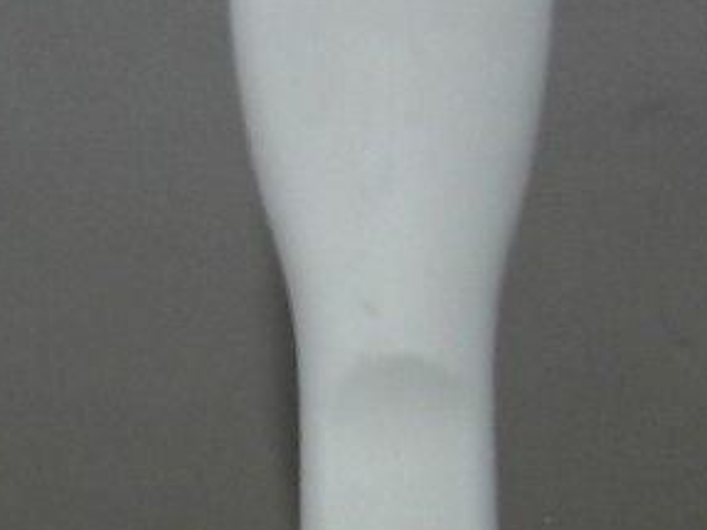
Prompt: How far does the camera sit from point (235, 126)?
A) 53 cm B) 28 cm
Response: B

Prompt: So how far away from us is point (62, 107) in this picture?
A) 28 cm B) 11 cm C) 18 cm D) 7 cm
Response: A

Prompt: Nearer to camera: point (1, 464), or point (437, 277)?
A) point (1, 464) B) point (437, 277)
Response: B

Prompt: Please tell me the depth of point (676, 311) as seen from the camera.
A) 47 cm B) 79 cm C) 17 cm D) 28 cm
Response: D

